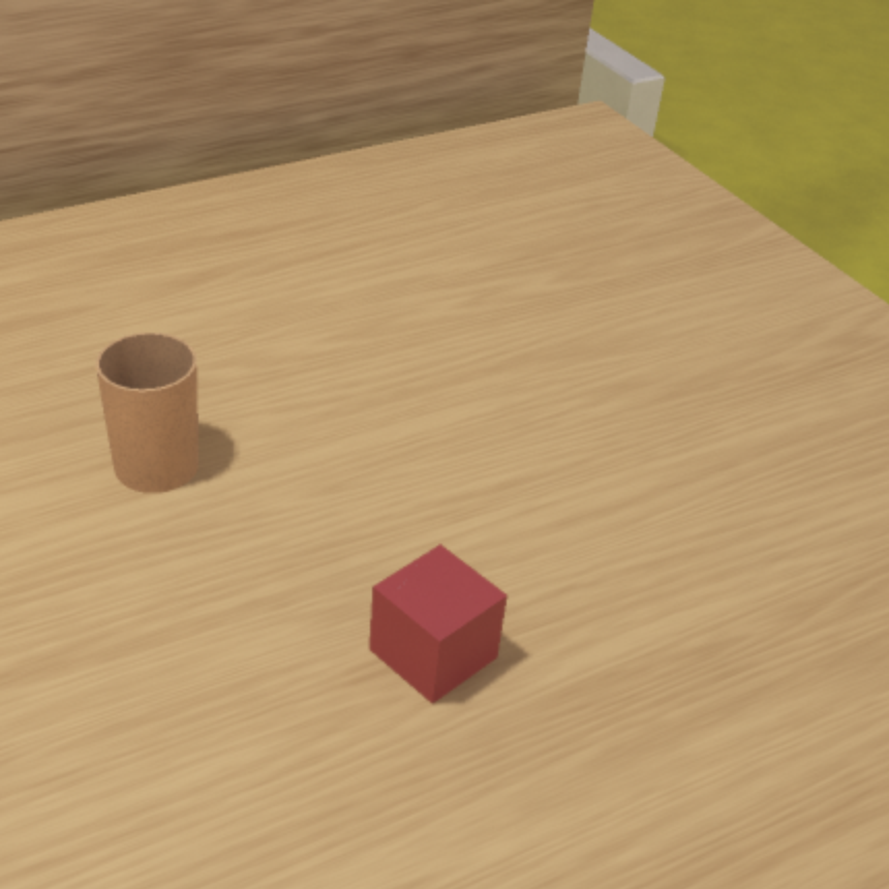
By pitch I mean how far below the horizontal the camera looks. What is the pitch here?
39 degrees
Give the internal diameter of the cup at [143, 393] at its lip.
0.047 m
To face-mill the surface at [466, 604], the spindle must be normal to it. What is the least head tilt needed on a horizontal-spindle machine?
90 degrees
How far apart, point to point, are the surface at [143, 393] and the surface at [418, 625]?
0.182 m
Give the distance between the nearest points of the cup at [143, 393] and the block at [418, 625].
0.146 m
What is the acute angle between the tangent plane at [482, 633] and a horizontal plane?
90 degrees
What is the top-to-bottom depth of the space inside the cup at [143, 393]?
0.067 m
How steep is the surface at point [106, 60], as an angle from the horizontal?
90 degrees
